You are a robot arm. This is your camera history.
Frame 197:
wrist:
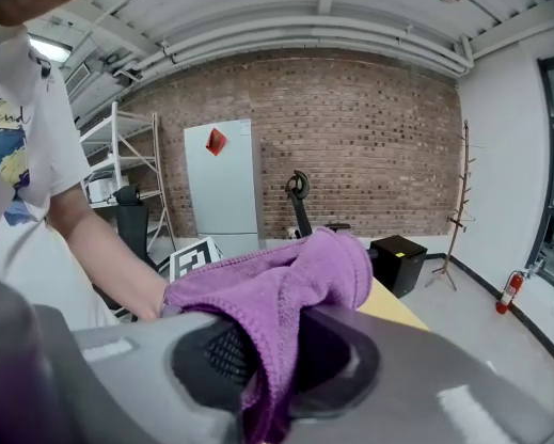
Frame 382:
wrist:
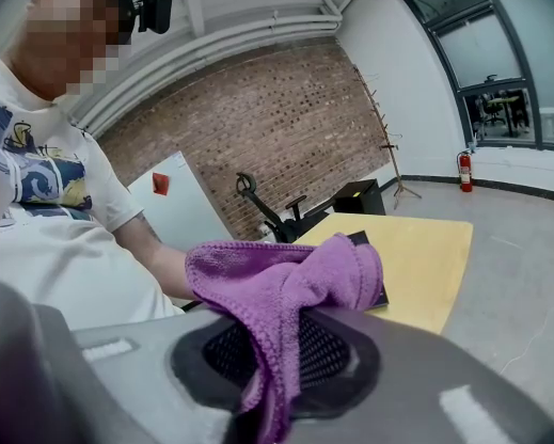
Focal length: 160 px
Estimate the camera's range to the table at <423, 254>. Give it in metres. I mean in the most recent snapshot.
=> about 0.33 meters
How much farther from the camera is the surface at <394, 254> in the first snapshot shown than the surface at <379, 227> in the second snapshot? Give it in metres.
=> 0.60 meters
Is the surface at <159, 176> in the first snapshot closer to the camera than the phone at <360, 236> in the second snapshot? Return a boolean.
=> false
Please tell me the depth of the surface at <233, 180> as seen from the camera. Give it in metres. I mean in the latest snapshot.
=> about 1.72 meters
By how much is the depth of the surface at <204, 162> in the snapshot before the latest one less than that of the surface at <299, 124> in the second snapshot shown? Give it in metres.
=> 0.70 meters
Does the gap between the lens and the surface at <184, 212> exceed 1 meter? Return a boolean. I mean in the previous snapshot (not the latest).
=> true
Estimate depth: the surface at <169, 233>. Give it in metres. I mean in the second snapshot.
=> about 1.11 meters
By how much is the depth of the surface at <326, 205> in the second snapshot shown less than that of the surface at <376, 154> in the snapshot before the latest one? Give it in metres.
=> 0.43 meters
